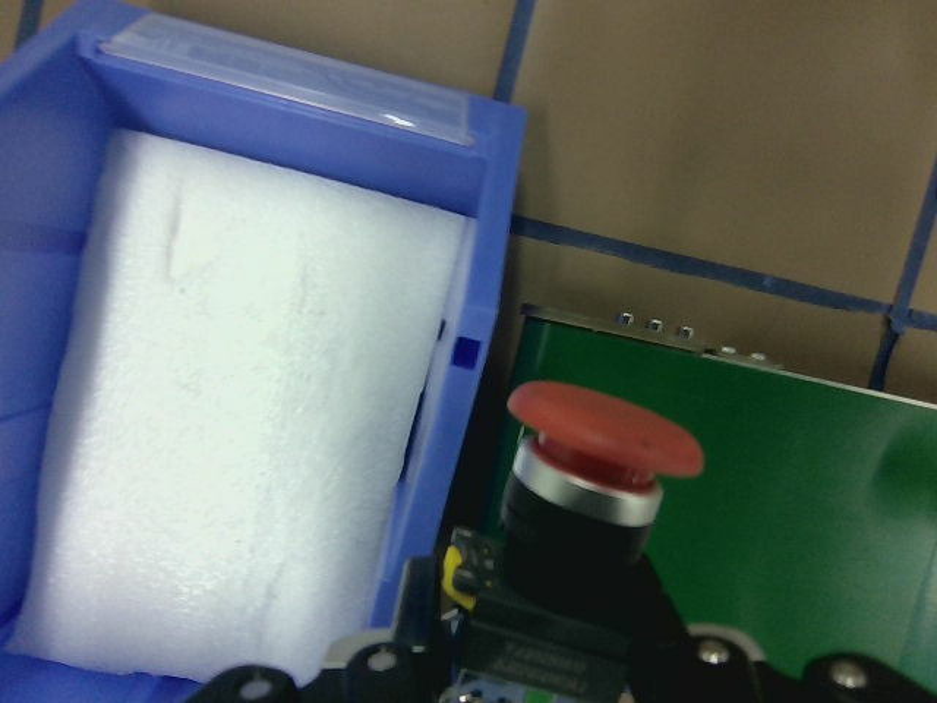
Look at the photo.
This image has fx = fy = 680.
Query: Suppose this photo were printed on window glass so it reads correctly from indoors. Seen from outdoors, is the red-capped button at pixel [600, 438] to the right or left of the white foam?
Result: left
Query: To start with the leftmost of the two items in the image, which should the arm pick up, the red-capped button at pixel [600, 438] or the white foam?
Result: the white foam
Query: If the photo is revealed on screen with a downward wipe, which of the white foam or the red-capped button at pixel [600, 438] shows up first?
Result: the white foam
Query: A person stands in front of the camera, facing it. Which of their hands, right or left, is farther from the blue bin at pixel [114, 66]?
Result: left
